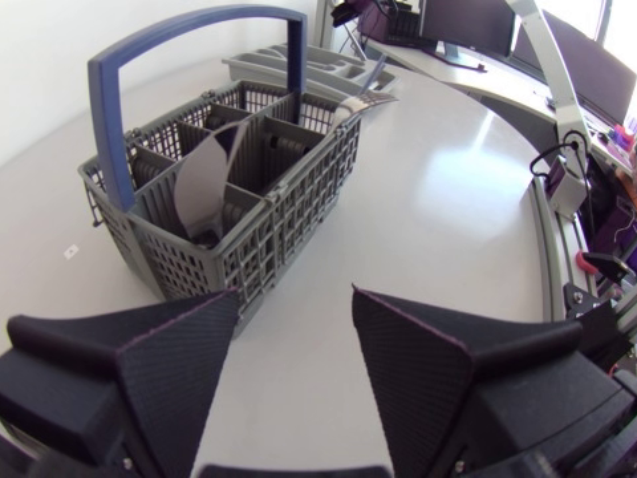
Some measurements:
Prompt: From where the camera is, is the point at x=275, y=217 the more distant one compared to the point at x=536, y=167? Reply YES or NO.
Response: NO.

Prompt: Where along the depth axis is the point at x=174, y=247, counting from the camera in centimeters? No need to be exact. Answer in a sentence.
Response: From the viewpoint of this photo, the point at x=174, y=247 is 15 cm away.

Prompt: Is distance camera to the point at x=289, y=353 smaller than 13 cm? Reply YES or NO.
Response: NO.

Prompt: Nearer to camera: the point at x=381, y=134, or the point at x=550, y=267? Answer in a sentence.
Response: Looking at the point at x=381, y=134 and the point at x=550, y=267, what sits nearer the lens is the point at x=550, y=267.

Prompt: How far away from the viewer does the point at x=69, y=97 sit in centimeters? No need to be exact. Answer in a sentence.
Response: In this image, the depth of the point at x=69, y=97 is roughly 43 cm.

